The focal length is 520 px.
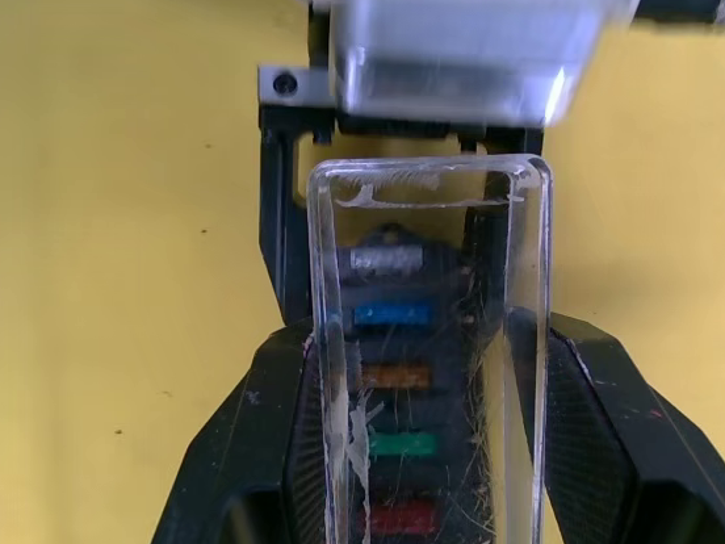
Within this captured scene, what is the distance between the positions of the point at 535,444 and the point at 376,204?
5.1 centimetres

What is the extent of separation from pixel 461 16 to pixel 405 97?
0.050ft

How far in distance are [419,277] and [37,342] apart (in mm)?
146

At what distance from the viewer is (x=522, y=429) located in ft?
0.30

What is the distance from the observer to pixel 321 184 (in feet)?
0.30

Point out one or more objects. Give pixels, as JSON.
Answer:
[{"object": "clear cover", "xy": [428, 379]}]

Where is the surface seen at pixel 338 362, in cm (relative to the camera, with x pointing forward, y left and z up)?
(9.6, 0.5, -1.7)

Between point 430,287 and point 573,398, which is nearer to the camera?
point 573,398

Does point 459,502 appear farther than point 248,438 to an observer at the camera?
Yes

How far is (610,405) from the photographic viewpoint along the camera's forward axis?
0.209 feet

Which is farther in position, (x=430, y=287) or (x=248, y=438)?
(x=430, y=287)

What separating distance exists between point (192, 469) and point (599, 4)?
0.280 ft

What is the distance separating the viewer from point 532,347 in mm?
89

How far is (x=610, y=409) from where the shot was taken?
63 mm

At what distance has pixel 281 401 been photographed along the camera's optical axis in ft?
0.22

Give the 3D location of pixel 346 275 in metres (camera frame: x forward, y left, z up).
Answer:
(0.097, 0.003, -0.001)

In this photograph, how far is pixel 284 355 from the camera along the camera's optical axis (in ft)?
0.26

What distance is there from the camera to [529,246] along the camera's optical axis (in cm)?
9.1
